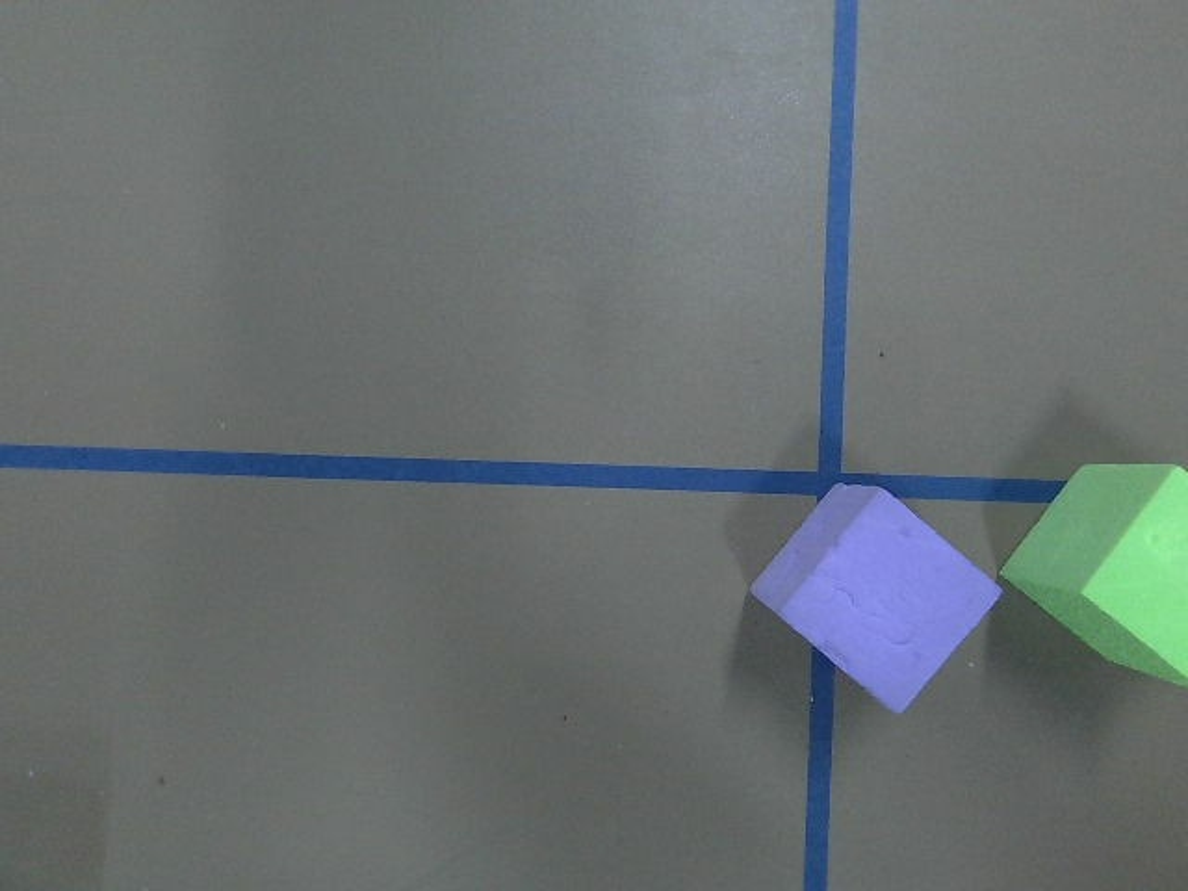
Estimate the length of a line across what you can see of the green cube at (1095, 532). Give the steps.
Physical size ~ 7.6 cm
Edge pixels: (1095, 464), (1095, 648)
Size in the image = 648 - 464 = 184 px
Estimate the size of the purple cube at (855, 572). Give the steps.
Physical size ~ 7.2 cm
Edge pixels: (802, 528), (950, 652)
Size in the image = sqrt((950 - 802)**2 + (652 - 528)**2) = 193 px
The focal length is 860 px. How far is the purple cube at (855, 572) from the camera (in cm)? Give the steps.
Distance = focal length * physical size / size in the image = 860 * 7.2 / 193 = 32.1 cm
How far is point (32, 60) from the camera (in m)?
0.37
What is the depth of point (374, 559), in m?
0.37
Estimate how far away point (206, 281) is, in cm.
36.8
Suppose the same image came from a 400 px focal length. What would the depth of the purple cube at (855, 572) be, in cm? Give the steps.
Distance = focal length * physical size / size in the image = 400 * 7.2 / 193 = 14.9 cm
